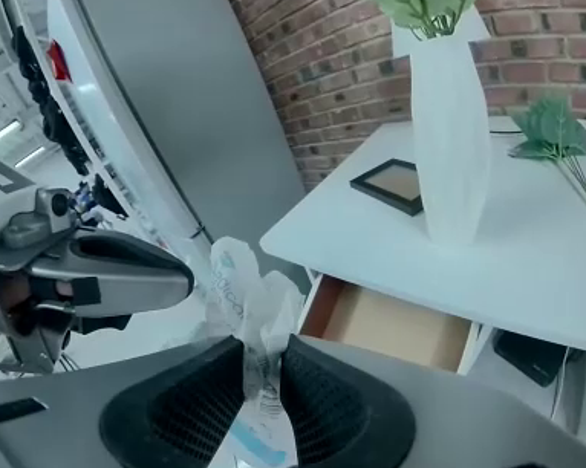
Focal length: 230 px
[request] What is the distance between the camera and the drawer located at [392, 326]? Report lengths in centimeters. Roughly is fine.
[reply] 44 centimeters.
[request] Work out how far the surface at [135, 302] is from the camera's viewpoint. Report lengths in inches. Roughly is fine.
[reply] 5 inches.
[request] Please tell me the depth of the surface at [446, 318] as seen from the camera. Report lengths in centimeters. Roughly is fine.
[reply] 39 centimeters.
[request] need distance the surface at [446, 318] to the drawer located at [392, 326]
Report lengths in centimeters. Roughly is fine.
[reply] 10 centimeters.
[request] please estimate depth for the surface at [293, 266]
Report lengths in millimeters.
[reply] 1028 millimeters.
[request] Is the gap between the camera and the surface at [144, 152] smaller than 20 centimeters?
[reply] No.
